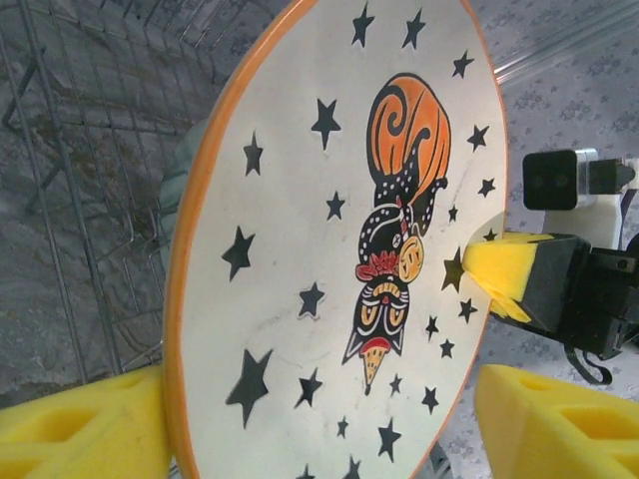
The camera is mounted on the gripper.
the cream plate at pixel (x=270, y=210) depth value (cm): 10.0
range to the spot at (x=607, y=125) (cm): 69.8
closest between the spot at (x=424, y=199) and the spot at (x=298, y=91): spot at (x=298, y=91)
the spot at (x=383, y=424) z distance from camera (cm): 17.8
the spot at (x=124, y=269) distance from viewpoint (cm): 37.1
